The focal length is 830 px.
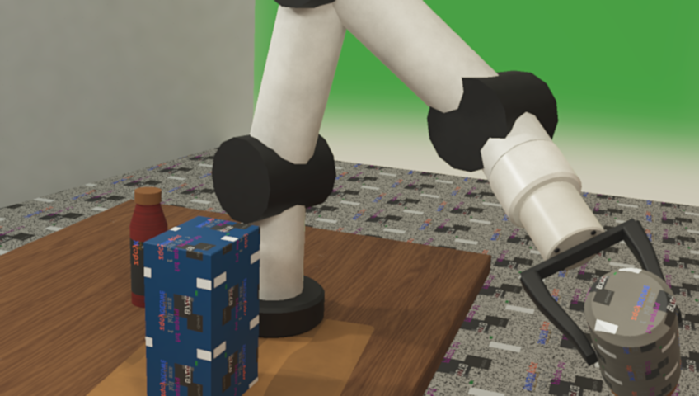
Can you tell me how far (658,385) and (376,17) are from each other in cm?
40.3

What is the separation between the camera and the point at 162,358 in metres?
0.72

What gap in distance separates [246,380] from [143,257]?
9.26 inches

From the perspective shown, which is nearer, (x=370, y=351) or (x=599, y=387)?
(x=370, y=351)

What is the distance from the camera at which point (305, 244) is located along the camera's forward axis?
1.19 m

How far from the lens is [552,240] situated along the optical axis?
705 mm

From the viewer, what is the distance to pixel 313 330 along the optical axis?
91.7 cm

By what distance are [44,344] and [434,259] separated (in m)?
0.53

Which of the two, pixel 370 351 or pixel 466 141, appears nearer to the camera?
pixel 466 141

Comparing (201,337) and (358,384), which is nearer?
(201,337)

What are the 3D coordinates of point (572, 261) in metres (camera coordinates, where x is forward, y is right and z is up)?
(0.716, 0.192, -0.054)

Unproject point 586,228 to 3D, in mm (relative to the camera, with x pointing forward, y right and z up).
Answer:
(699, 200, -26)

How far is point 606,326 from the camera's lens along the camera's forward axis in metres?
0.60

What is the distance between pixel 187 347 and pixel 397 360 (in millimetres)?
241

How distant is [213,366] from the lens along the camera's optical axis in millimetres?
711

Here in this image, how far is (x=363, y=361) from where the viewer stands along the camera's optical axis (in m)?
0.85

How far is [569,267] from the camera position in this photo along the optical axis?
0.73m
